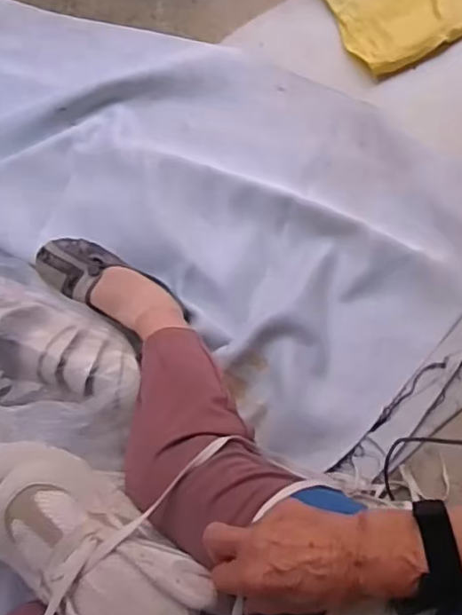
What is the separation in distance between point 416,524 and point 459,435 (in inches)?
19.77

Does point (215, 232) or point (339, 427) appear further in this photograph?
point (215, 232)

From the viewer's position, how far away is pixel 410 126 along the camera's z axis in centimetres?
103.9

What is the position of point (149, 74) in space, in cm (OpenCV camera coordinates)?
(-14.5, -42.0, 111.1)

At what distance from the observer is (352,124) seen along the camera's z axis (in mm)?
1057

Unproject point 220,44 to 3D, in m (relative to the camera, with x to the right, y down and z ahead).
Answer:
(-0.018, -0.490, 1.138)

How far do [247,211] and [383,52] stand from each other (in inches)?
16.21

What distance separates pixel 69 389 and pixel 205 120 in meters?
0.553

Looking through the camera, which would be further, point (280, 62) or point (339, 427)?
point (280, 62)

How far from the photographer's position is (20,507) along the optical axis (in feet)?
1.613

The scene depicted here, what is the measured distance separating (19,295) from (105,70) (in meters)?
0.484

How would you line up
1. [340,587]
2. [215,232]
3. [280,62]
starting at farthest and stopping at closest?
[280,62] → [215,232] → [340,587]

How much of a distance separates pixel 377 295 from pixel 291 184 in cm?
25.3

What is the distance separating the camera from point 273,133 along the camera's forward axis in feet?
3.531

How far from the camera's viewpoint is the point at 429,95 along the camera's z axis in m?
1.057

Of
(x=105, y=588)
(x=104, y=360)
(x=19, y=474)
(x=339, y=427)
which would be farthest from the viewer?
(x=339, y=427)

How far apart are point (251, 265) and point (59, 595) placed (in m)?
0.602

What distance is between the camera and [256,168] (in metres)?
1.058

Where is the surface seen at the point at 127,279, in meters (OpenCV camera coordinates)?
(-0.146, -0.041, 0.880)

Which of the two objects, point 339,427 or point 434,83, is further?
point 434,83

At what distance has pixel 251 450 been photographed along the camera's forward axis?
616 millimetres

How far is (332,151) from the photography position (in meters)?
1.050

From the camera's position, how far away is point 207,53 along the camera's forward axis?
1130 mm
